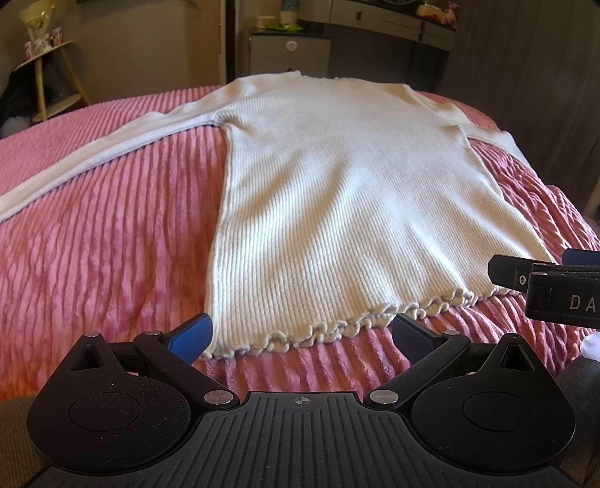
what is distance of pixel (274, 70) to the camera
Roughly 122.1 centimeters.

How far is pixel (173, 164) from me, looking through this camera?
Roughly 28.7 centimeters.

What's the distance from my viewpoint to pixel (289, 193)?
Roughly 25.0 centimeters.

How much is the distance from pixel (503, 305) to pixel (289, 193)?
Roughly 22.4 centimeters.

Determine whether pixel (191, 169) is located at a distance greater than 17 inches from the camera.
No.

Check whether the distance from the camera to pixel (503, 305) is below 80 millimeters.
No.

